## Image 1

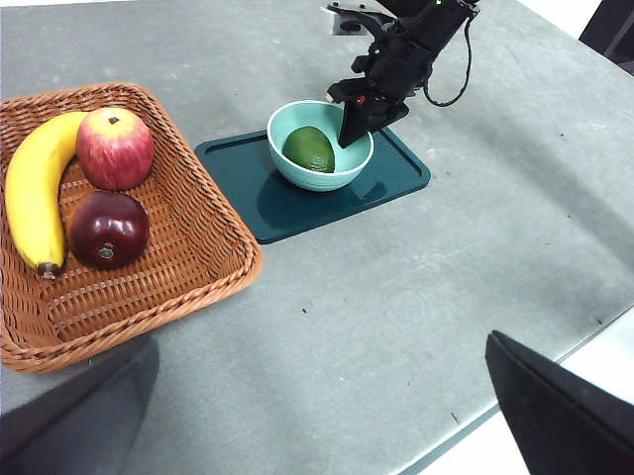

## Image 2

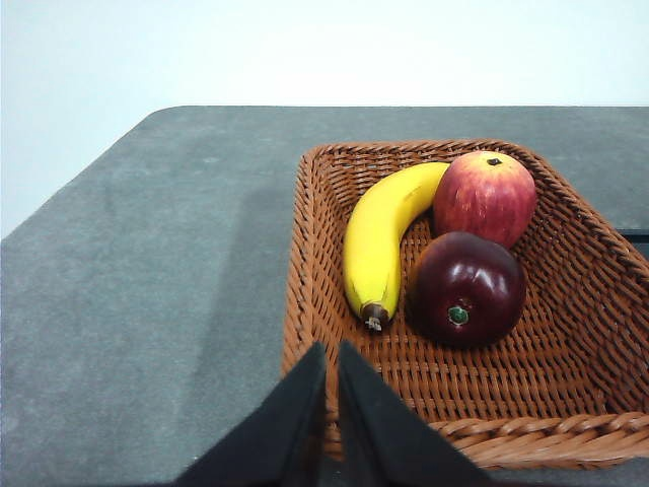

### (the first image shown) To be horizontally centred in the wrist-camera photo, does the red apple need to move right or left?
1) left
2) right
2) right

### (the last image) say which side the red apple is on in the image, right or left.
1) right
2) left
1) right

